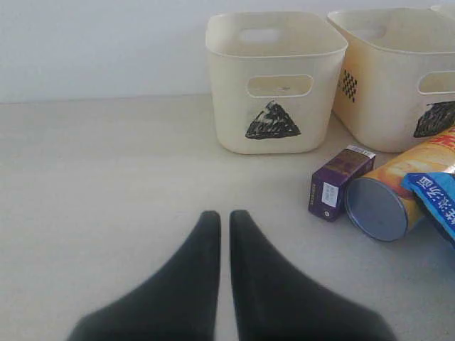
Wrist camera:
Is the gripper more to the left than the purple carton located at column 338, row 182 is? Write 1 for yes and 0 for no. 1
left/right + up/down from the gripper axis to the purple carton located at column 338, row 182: right: 4.4 inches and down: 3.1 inches
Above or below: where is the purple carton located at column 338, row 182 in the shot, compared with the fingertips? above
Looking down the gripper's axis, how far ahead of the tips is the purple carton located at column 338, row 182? ~8.8 inches
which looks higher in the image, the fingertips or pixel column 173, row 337 the fingertips
